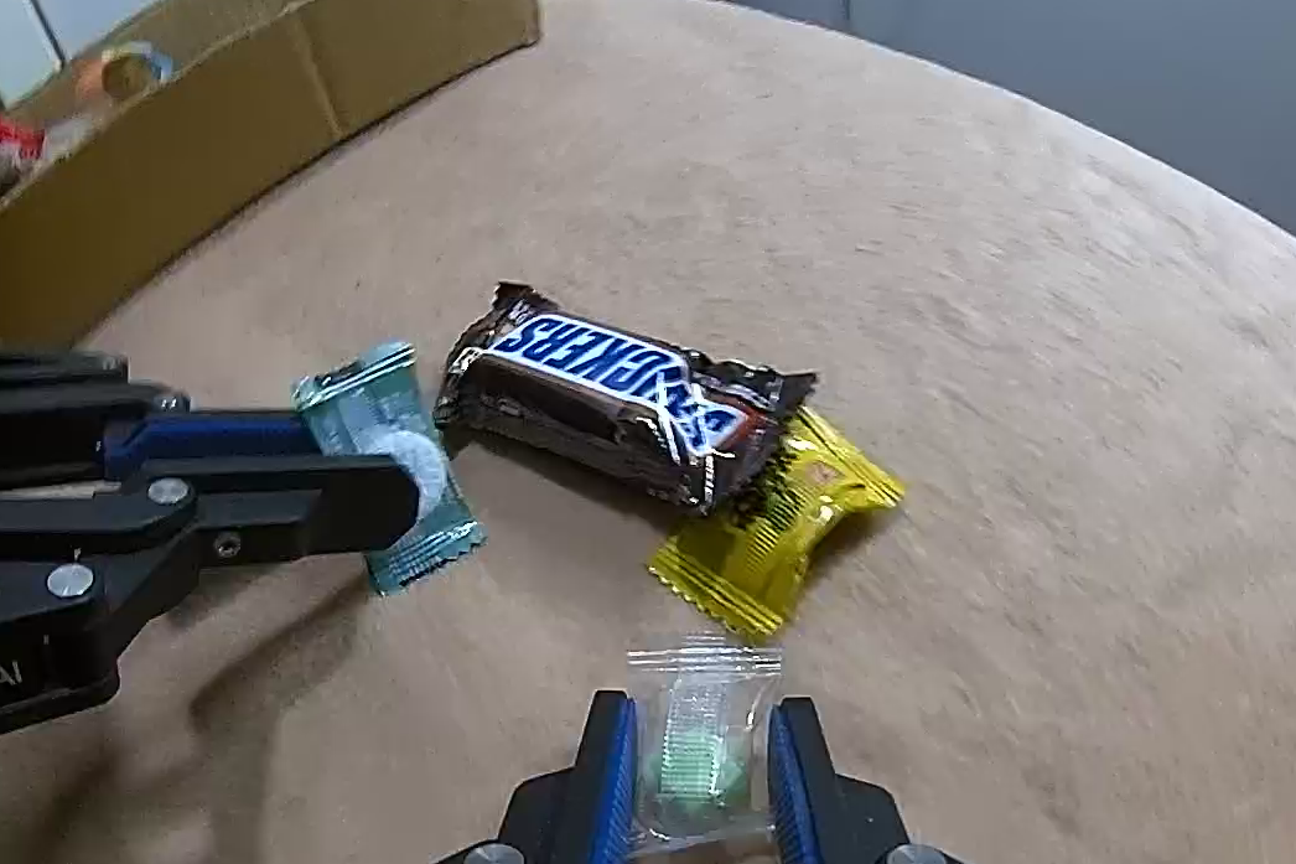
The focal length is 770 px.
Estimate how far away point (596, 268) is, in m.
0.189
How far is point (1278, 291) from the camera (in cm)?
17.8
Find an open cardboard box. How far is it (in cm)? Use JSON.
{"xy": [254, 78], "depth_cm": 18.9}
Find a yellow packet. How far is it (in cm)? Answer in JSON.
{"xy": [771, 524], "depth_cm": 13.7}
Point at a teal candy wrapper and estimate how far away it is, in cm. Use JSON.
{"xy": [402, 412], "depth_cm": 14.2}
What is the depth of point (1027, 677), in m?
0.131
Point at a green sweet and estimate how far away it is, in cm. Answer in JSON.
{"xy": [703, 754], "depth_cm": 11.6}
